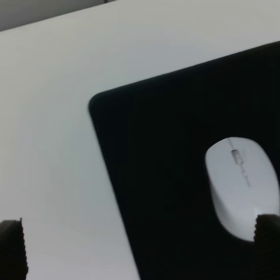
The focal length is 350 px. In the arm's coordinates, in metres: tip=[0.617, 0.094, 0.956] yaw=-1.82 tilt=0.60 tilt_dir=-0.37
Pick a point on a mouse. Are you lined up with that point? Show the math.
Mouse: at (243, 185)
Spot straight below the gripper: (115, 217)
Offset right in the picture ≈ 0.109 m
Offset up in the picture ≈ 0.027 m
Picture right, in the arm's axes = (cos(yaw), sin(yaw)) = (cos(-1.82), sin(-1.82)) = (-0.247, -0.969)
Picture up, in the arm's axes = (-sin(yaw), cos(yaw)) = (0.969, -0.247)
Move = offset right · picture right + offset up · picture up = 0.109 · (-0.247, -0.969) + 0.027 · (0.969, -0.247) = (-0.001, -0.112) m
New position = tip + move = (0.617, 0.094) + (-0.001, -0.112) = (0.616, -0.018) m
Distance to move = √((-0.001)² + (-0.112)²) = 0.112 m
Lined up (within 0.02 m)? 0.112 ≥ 0.02, so no
